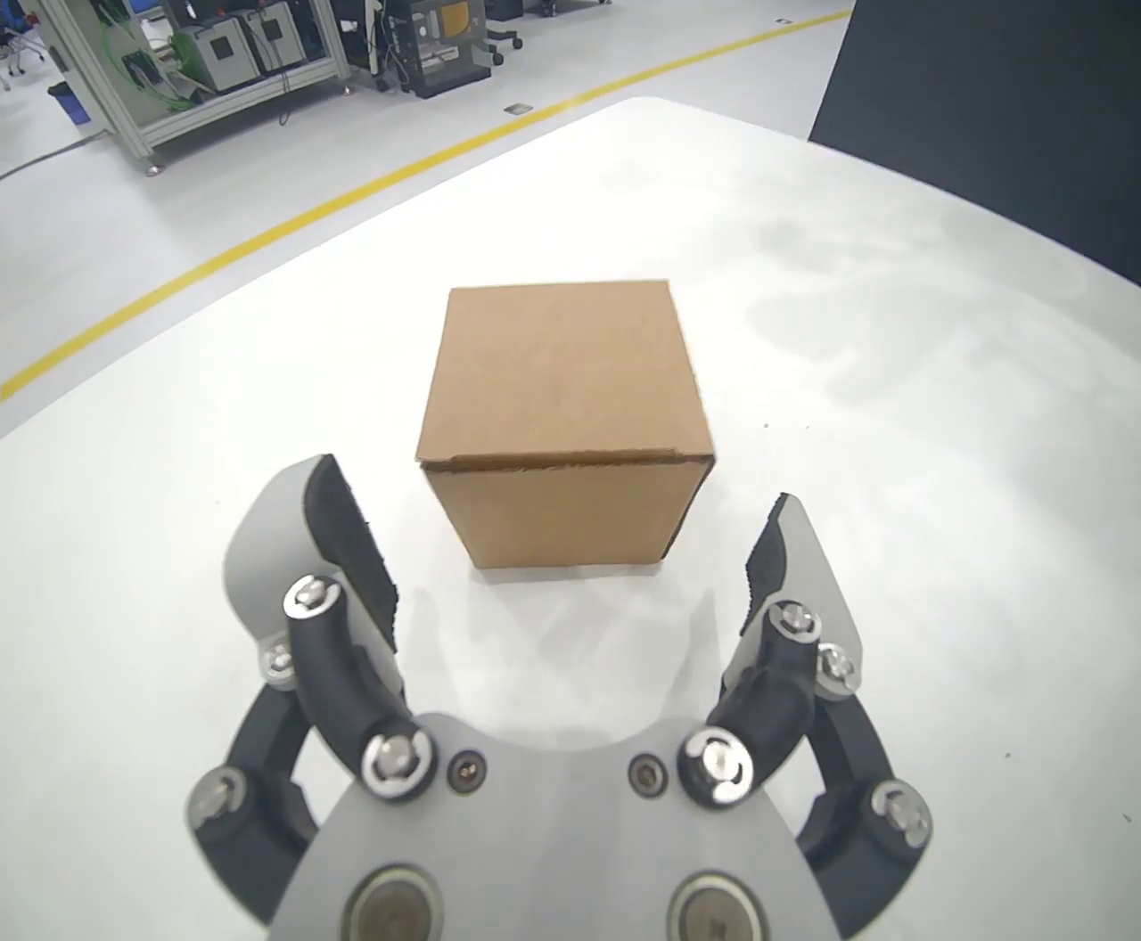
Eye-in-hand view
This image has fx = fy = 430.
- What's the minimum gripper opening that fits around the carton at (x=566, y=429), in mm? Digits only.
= 82
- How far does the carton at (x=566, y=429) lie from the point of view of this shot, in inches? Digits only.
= 4.8
